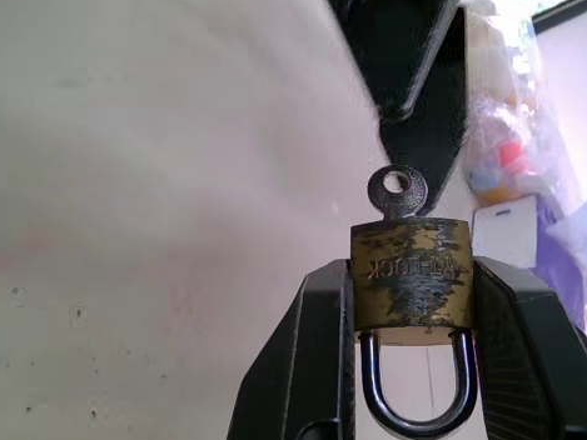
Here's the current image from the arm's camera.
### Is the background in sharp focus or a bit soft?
a bit soft

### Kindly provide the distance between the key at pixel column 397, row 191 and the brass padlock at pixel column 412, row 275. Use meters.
0.026

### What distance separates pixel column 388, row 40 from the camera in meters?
0.104

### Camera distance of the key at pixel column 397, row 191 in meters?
0.108

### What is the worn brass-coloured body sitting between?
the two black gripper jaws

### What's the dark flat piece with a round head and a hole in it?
a key

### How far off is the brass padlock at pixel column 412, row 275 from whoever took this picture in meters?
0.089

